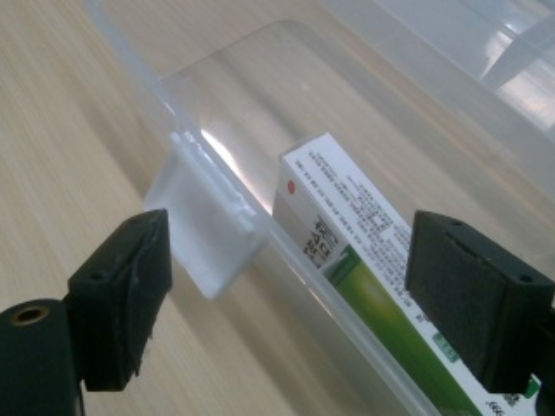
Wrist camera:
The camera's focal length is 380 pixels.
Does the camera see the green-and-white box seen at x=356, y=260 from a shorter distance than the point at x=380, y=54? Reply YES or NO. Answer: YES.
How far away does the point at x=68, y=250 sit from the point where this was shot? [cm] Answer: 25 cm or so.
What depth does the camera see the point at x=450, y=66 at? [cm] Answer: Depth: 34 cm.
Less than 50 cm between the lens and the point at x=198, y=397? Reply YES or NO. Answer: YES.
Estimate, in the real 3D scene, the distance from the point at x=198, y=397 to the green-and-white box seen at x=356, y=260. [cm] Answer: roughly 13 cm
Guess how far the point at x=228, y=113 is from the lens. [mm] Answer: Somewhere near 304 mm.
